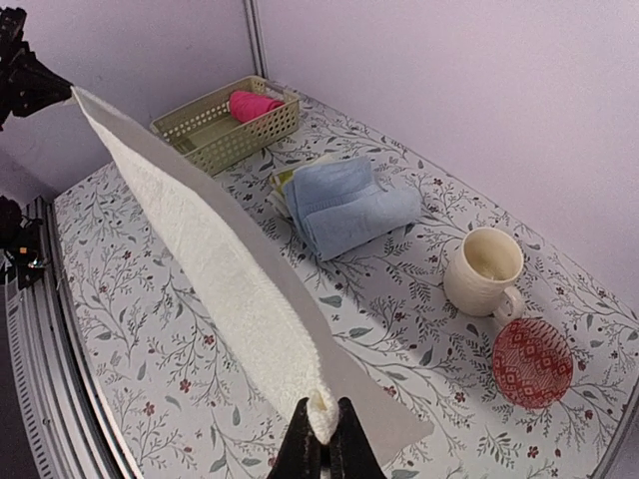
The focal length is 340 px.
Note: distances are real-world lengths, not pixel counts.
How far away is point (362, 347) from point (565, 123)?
0.426 m

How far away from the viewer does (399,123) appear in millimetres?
659

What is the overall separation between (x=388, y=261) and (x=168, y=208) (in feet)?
1.329

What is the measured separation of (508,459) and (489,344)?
159 millimetres

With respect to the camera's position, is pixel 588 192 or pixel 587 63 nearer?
pixel 587 63

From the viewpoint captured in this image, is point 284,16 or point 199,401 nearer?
point 199,401

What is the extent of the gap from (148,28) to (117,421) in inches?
32.86

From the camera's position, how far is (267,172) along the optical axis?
0.657 metres

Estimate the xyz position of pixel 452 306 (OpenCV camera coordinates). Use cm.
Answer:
(18.6, 9.8, 44.9)

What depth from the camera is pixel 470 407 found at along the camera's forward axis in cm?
35.8

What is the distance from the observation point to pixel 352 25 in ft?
1.942

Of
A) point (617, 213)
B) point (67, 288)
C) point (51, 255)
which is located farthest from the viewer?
point (51, 255)

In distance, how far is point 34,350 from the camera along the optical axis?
0.419m

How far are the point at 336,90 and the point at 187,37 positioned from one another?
0.427 meters

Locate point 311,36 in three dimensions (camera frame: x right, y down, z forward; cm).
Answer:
(-2.4, -46.9, 70.1)

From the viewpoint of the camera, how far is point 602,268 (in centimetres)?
43.0

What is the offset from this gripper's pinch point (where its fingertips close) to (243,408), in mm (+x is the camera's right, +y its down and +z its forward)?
(-98, 160, 285)

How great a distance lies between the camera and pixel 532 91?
1.300 feet

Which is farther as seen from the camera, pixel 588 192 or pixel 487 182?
pixel 487 182

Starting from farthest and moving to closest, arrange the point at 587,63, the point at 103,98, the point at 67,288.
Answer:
the point at 103,98, the point at 67,288, the point at 587,63

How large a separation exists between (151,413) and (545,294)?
0.595m

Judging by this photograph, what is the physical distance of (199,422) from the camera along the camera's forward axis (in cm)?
36.6

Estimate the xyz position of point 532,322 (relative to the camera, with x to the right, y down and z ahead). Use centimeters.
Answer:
(26.9, 10.9, 36.7)

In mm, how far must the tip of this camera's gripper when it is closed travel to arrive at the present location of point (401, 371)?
342

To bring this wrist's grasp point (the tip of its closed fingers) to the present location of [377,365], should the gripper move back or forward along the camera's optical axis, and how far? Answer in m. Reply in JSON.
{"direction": "forward", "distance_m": 0.312}

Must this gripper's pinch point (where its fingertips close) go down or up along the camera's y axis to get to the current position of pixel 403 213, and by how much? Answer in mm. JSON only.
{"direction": "up", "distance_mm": 90}

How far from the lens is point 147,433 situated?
35.3 cm
